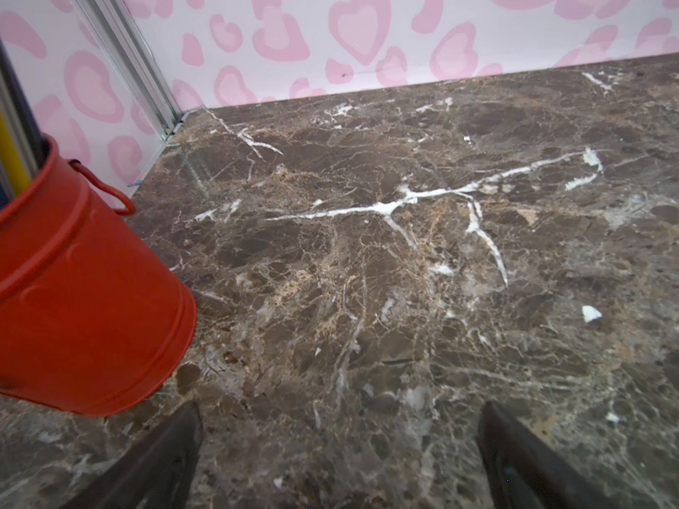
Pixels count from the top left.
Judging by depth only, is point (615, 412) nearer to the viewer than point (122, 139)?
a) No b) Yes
b
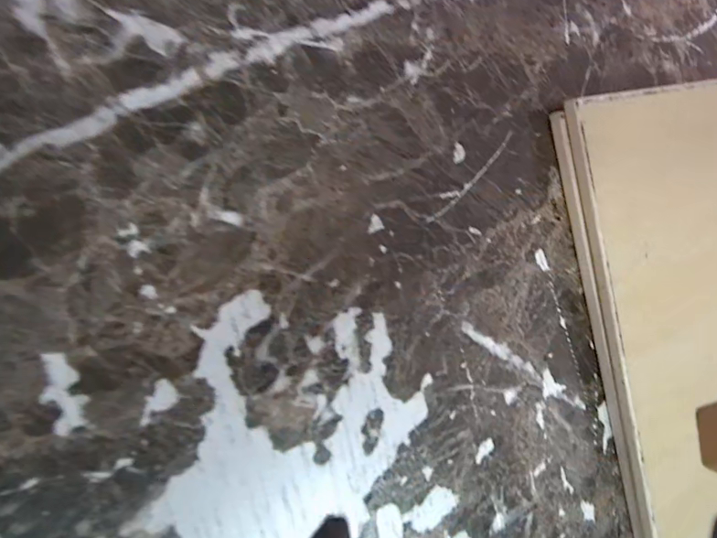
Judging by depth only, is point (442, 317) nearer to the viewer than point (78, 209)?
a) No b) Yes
a
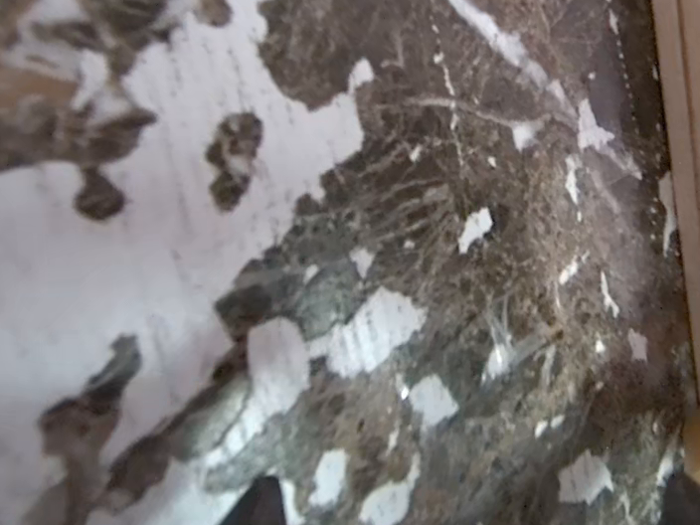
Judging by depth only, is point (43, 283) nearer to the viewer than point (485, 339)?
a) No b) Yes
b
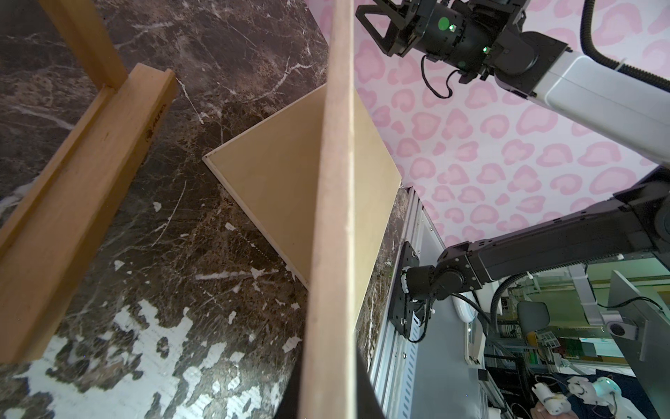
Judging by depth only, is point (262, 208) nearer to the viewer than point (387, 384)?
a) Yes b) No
a
